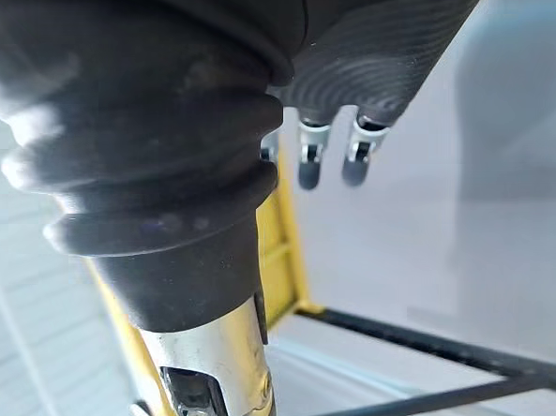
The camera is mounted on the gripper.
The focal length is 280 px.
Q1. Is the surface at x=200, y=318 at less than 10 centimeters from the camera?
(A) Yes (B) No
A1. A

Q2. Tell me the distance from the camera to the surface at x=221, y=269.
(A) 7.6 centimeters (B) 5.3 centimeters
A2. A

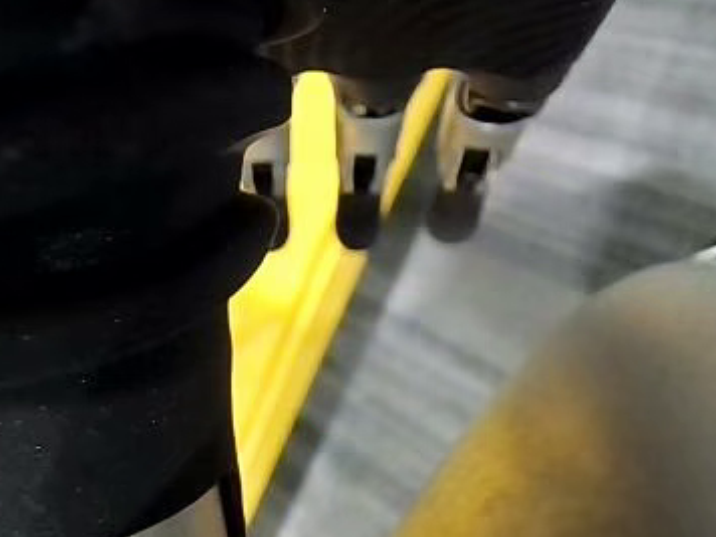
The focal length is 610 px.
Q3. Is the surface at x=594, y=240 at less than 90 centimeters from the camera?
(A) No (B) Yes
A3. B

Q4. Tell me the distance from the camera to the surface at x=632, y=89.
(A) 10.1 centimeters (B) 18.0 centimeters (C) 32.2 centimeters (D) 57.5 centimeters
A4. D

